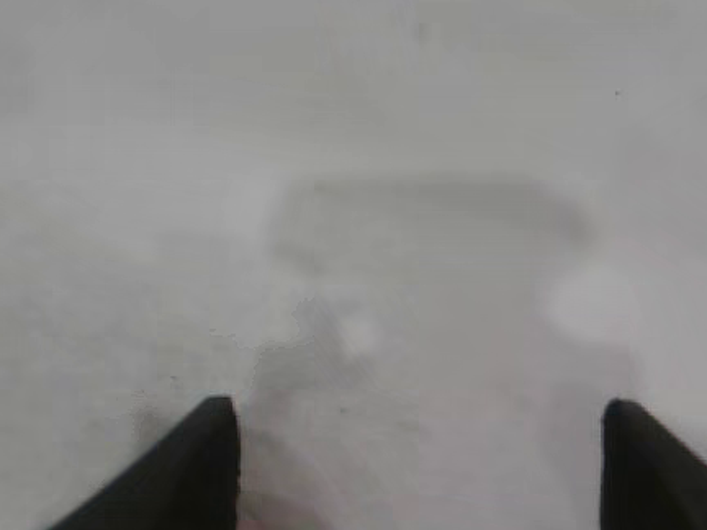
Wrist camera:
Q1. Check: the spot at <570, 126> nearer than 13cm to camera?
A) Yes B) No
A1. B) No

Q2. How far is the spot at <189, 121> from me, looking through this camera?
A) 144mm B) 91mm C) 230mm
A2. C) 230mm

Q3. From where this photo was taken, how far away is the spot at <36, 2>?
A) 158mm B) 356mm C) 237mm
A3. C) 237mm

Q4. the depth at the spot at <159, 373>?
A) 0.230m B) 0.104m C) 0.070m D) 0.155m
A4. A) 0.230m

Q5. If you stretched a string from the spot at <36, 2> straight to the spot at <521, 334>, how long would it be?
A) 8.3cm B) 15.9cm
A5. B) 15.9cm

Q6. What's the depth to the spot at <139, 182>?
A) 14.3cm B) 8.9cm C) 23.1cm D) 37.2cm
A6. C) 23.1cm

